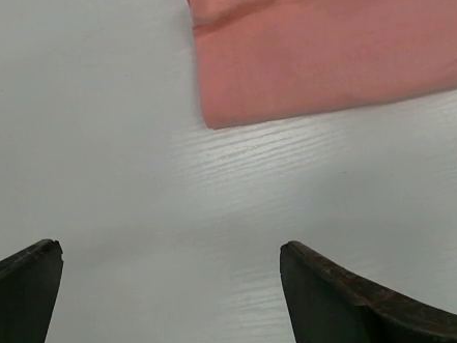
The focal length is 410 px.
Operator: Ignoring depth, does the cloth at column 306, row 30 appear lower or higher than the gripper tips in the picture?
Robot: In the picture, the cloth at column 306, row 30 appears higher than the gripper tips.
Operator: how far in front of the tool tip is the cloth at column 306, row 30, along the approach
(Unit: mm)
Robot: 149 mm in the pointing direction.
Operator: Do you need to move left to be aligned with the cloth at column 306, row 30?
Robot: nope
